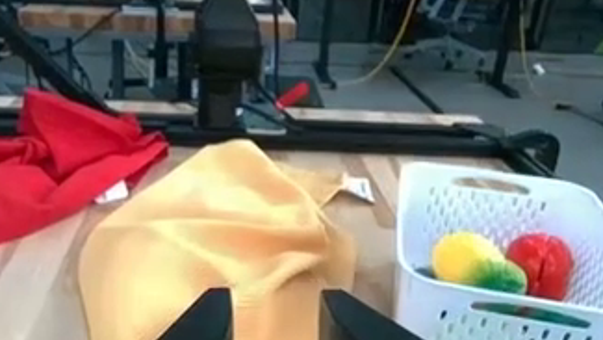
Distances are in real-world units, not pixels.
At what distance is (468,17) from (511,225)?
439.0 centimetres

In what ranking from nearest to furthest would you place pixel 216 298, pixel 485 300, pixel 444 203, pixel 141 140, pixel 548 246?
pixel 216 298, pixel 485 300, pixel 548 246, pixel 444 203, pixel 141 140

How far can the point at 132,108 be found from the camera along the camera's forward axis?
2.742ft

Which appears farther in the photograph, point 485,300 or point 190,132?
point 190,132

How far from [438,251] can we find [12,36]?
55.0 centimetres

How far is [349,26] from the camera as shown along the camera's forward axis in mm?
4661

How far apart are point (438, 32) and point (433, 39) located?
11.9cm

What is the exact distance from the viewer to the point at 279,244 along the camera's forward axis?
1.475ft

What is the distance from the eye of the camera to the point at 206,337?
0.270ft

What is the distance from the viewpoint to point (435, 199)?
52.4 cm

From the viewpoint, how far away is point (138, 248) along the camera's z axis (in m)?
0.42

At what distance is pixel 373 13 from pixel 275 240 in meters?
4.37

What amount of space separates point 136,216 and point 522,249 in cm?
31.5

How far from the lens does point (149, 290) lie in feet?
1.27

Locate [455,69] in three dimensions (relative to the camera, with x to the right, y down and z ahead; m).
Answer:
(1.247, -0.816, 5.235)

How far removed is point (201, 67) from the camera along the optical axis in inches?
27.48

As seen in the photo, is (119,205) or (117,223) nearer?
(117,223)

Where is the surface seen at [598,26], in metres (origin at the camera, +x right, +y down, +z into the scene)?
(2.265, -1.090, 5.021)

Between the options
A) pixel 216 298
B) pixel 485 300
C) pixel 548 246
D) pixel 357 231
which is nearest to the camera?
pixel 216 298

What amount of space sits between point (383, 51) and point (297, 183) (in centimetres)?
425.7

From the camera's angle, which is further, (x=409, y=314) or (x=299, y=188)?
(x=299, y=188)

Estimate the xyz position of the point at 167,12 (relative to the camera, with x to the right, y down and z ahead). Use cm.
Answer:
(-36.7, -42.8, 164.8)

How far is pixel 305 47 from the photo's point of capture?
180.27 inches
